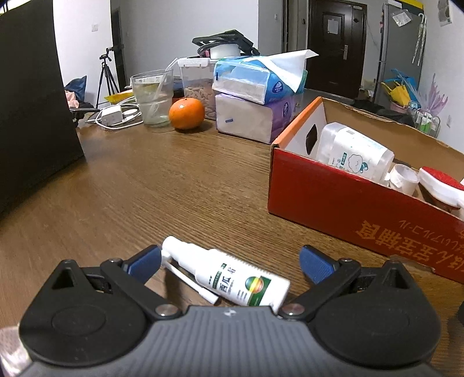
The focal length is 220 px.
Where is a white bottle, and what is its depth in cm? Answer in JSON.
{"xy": [245, 284], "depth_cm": 12.1}
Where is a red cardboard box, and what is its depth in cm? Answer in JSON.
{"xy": [331, 200], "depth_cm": 15.8}
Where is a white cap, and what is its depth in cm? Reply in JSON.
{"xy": [187, 254], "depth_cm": 14.6}
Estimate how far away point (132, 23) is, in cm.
256.0
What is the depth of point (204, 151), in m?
0.306
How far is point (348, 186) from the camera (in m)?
0.142
